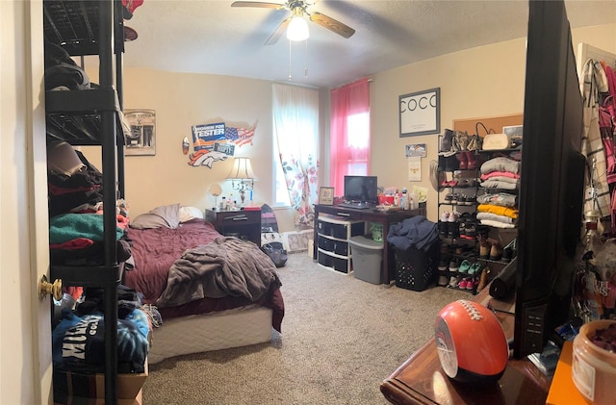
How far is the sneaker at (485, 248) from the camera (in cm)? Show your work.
Edge pixels: (485, 236), (485, 258)
Real size across the line of sight ≈ 20.6 cm
Apparent size = 258 - 236 = 22 px
Focal length ≈ 360 px
Distance = focal length × real size / apparent size = 360 × 20.6 / 22 = 337.1 cm
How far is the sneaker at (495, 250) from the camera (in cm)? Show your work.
Edge pixels: (496, 240), (495, 259)
Real size across the line of sight ≈ 17.9 cm
Apparent size = √((496 - 495)² + (259 - 240)²) = 19 px
Distance = focal length × real size / apparent size = 360 × 17.9 / 19 = 339.2 cm
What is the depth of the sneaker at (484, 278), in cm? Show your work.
Edge pixels: (487, 266), (479, 292)
Real size across the line of sight ≈ 24.7 cm
Apparent size = √((487 - 479)² + (292 - 266)²) = 27 px
Distance = focal length × real size / apparent size = 360 × 24.7 / 27 = 329.3 cm
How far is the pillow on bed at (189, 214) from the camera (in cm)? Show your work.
Edge pixels: (178, 217), (203, 212)
Real size across the line of sight ≈ 30.0 cm
Apparent size = √((203 - 178)² + (217 - 212)²) = 25 px
Distance = focal length × real size / apparent size = 360 × 30.0 / 25 = 432.0 cm
